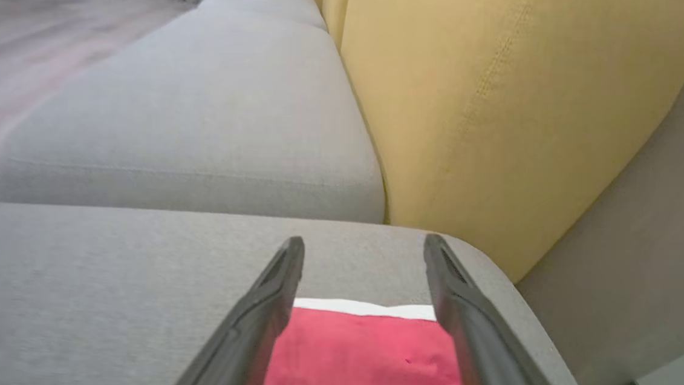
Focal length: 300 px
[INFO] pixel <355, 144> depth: 53.5 cm
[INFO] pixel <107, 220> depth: 28.3 cm
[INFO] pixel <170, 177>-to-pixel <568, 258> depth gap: 8.2 cm
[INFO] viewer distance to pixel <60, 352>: 17.2 cm
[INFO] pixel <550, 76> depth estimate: 31.7 cm
